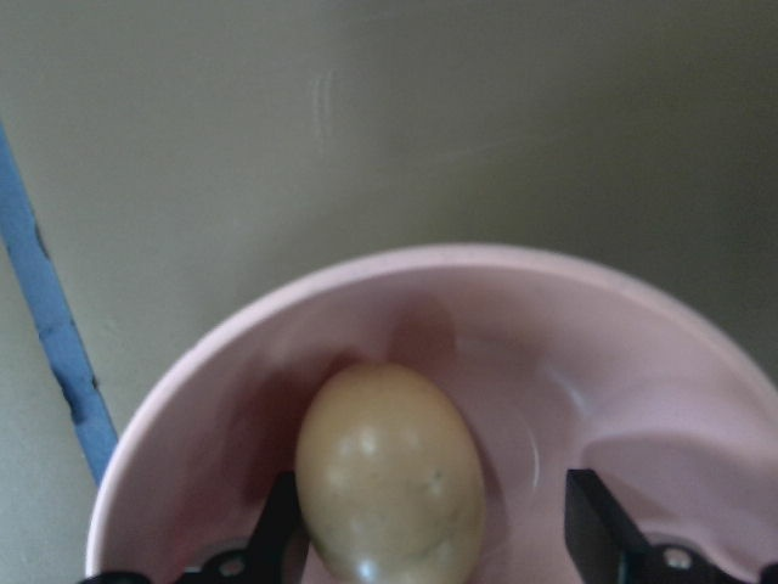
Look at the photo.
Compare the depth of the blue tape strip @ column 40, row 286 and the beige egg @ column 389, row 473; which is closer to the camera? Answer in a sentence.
I'd say the beige egg.
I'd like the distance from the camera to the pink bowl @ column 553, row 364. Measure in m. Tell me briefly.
Approximately 0.142 metres.
